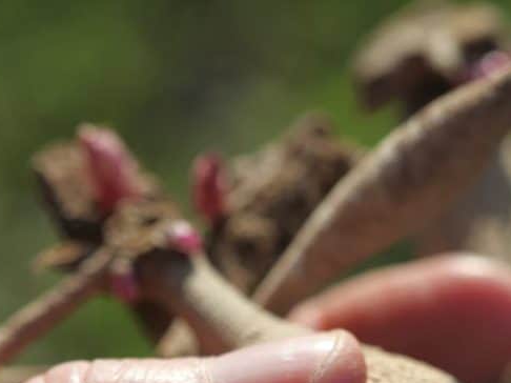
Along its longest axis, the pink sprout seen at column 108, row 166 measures 0.5 inches.
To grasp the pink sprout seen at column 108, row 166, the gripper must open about 0.3 inches.
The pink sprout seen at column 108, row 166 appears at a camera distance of 10.7 inches.
